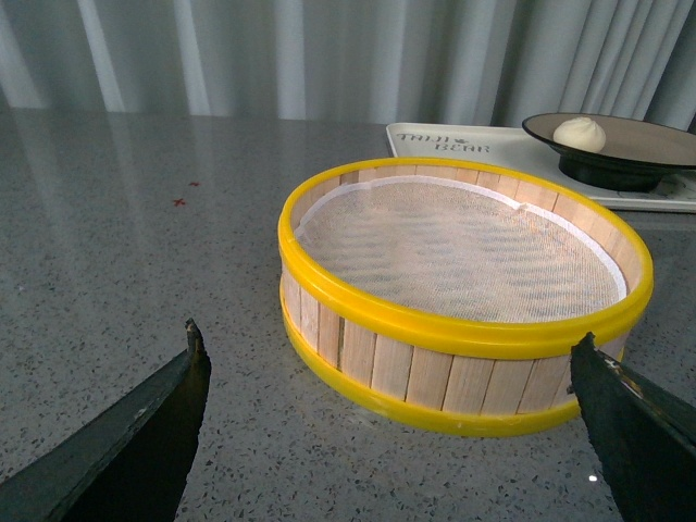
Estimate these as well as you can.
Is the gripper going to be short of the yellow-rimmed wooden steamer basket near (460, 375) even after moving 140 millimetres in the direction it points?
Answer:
No.
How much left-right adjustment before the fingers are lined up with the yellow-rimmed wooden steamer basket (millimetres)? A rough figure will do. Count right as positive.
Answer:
40
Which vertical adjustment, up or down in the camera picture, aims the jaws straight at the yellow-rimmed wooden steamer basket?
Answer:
down
